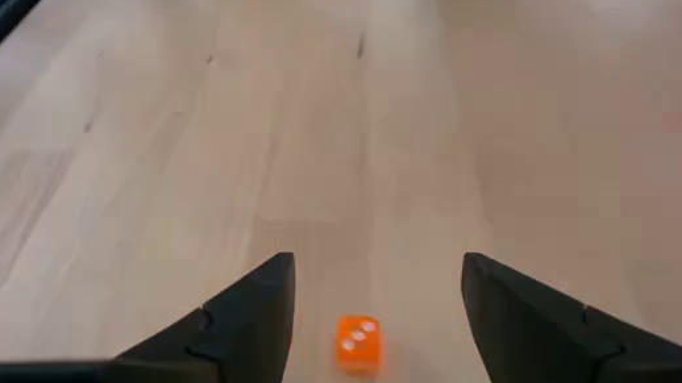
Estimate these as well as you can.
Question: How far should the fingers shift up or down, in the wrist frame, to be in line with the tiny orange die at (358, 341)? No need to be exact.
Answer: 4cm down

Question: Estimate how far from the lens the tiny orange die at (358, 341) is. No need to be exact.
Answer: about 14cm

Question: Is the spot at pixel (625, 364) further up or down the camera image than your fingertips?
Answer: down

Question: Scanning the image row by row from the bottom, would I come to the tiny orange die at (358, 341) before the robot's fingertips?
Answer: yes

